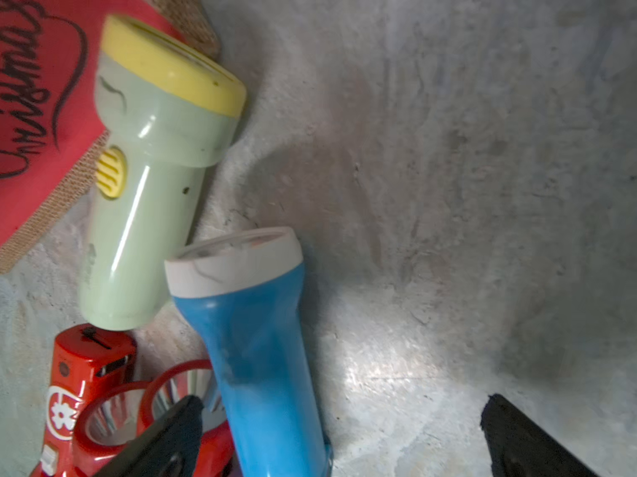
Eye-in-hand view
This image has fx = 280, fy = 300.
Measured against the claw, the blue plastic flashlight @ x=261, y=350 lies left.
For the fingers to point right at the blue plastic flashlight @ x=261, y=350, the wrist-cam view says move up.
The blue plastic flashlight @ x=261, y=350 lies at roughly 9 centimeters from the camera.
